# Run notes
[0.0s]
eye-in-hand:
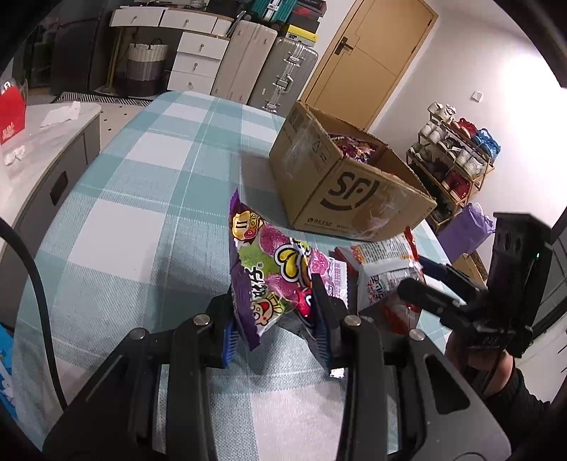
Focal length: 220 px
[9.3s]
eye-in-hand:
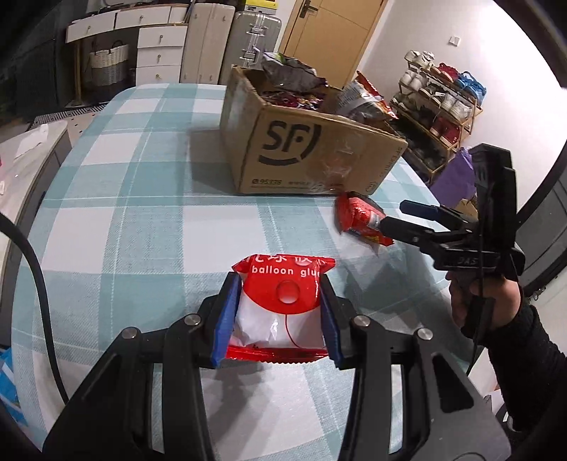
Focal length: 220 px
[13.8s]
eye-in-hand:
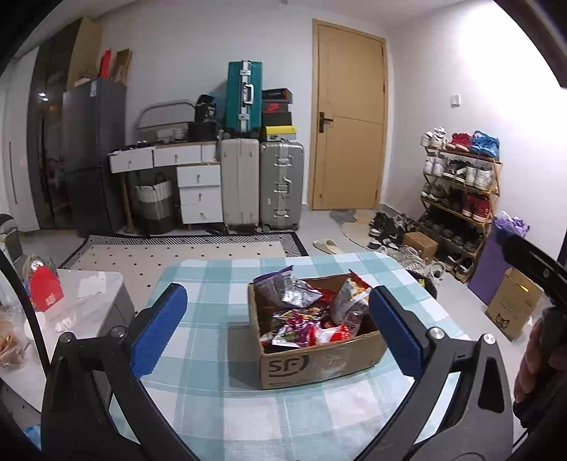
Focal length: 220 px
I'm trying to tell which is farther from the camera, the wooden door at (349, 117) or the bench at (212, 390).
The wooden door
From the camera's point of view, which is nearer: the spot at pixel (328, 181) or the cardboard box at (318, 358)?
The cardboard box at (318, 358)
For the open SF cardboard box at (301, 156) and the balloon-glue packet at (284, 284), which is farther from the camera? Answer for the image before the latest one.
The open SF cardboard box
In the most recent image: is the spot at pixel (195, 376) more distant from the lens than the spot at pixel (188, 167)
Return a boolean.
False
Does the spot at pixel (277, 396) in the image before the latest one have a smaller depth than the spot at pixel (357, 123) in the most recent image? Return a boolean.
True
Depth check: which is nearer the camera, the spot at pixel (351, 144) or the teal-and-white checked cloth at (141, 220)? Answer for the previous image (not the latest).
The teal-and-white checked cloth at (141, 220)
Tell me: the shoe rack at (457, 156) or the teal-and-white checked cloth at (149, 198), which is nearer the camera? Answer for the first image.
The teal-and-white checked cloth
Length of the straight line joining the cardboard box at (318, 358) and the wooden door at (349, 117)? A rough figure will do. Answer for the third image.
284 cm
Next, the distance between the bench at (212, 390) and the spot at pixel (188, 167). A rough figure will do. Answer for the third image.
191 cm
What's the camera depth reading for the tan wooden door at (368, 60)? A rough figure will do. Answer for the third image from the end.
200 cm
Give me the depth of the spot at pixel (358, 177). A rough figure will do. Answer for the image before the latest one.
29 cm
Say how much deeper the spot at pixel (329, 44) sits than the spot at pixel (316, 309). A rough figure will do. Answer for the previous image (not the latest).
188 cm
